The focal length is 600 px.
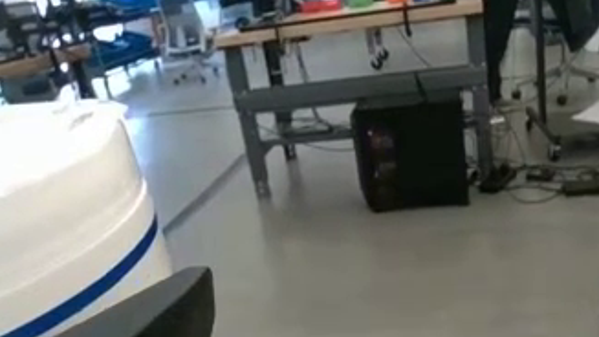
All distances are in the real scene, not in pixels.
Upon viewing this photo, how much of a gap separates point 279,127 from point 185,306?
3200 mm

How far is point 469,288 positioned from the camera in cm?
197.0

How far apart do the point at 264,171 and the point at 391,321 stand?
143.1 cm

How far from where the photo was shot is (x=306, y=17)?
2.681 m

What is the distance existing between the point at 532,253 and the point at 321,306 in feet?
2.643

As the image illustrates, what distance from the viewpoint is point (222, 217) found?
2.900m

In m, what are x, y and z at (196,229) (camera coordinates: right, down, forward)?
(-0.463, 0.287, 2.811)

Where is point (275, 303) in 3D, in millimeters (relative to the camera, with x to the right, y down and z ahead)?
(-79, 478, 2111)

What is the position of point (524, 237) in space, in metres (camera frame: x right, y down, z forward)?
(0.884, 0.269, 2.245)

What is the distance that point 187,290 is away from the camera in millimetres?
96

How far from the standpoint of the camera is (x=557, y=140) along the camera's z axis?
2.886 meters

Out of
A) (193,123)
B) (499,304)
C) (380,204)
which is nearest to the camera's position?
(499,304)

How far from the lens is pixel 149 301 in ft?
0.297

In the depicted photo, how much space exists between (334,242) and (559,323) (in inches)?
39.36

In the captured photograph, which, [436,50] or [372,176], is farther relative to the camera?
[436,50]

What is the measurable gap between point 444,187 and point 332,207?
531 millimetres

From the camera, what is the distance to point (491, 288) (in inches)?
76.67

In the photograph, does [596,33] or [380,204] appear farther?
[596,33]

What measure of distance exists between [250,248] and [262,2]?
1170mm

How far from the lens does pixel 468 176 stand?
2.695 metres

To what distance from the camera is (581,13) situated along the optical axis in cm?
318.3

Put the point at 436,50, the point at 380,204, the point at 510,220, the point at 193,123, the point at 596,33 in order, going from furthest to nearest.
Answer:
the point at 193,123
the point at 596,33
the point at 436,50
the point at 380,204
the point at 510,220
